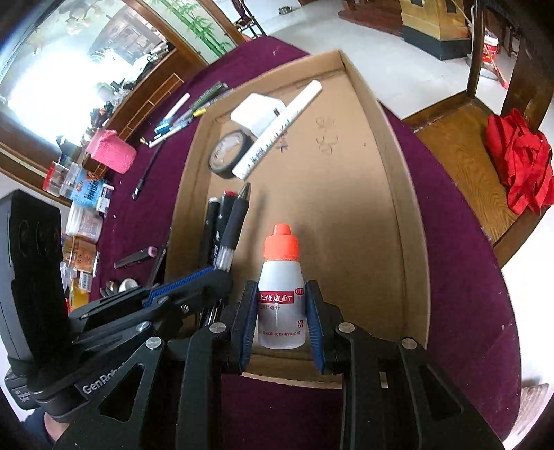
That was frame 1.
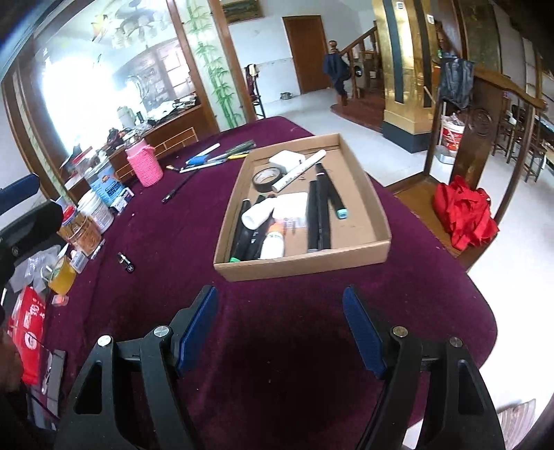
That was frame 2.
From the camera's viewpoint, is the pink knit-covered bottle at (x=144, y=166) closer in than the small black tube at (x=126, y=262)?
no
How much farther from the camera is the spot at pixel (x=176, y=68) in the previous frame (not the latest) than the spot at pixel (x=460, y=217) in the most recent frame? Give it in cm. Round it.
29 cm
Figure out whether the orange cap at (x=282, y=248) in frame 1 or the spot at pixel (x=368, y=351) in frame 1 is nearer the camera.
the spot at pixel (x=368, y=351) in frame 1
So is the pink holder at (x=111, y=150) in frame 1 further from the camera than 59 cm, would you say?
no
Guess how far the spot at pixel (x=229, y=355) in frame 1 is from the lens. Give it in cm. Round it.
around 7 cm
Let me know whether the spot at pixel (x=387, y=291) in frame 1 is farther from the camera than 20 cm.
no
